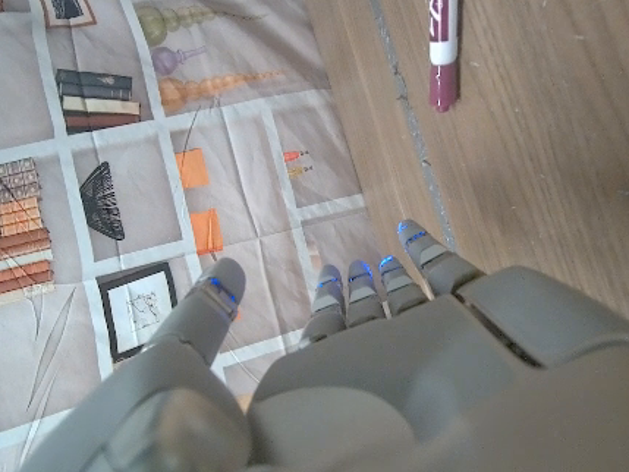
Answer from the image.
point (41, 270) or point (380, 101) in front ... point (380, 101)
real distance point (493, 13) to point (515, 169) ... 2.9 inches
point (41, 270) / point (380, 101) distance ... 20.0 inches
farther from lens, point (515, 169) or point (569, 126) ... point (515, 169)
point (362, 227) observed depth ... 20.9 inches
